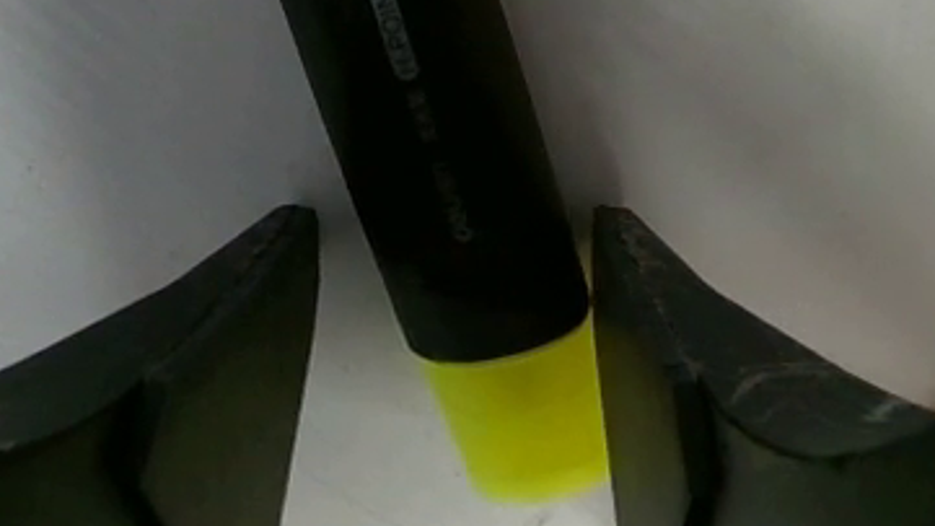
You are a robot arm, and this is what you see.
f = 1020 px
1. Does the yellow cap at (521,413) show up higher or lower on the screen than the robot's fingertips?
Lower
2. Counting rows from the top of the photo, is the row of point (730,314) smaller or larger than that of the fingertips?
Larger
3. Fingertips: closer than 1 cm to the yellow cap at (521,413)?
No
